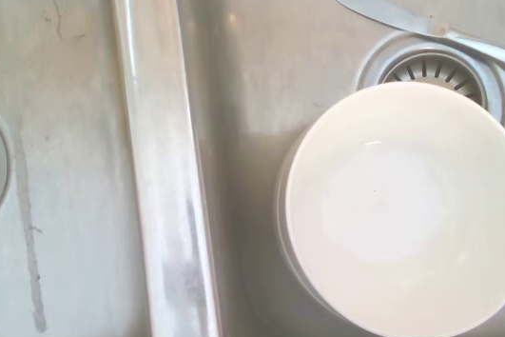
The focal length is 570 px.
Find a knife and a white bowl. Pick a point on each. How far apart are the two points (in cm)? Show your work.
Knife: at (373, 7), depth ≈ 46.0 cm
White bowl: at (406, 214), depth ≈ 37.5 cm
Difference in the image plane ≈ 15.2 cm
Depth difference = 46.0 - 37.5 = 8.5 cm
Total distance = sqrt(difference in the image plane^2 + depth difference^2) = sqrt(15.2^2 + 8.5^2) = 17.4 cm
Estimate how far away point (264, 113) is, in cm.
44.9
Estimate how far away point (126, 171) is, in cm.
44.1
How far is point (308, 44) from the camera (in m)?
0.455
